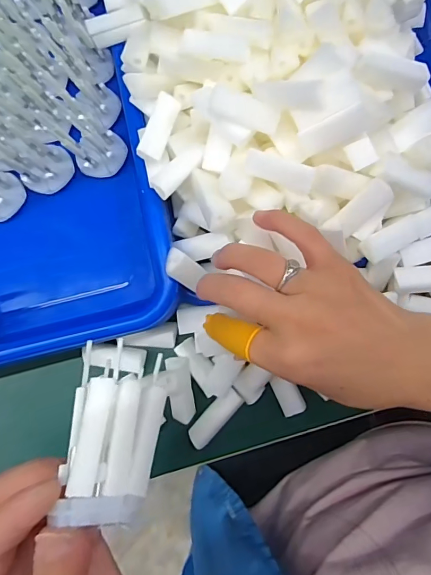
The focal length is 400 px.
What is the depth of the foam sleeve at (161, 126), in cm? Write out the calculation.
Opposite edges: (171, 95), (147, 158)
Actual size ≈ 4.6 cm
Apparent size = √((171 − 147)² + (158 − 95)²) = 67 px
Depth = focal length × actual size / apparent size = 400 × 4.6 / 67 = 27.5 cm
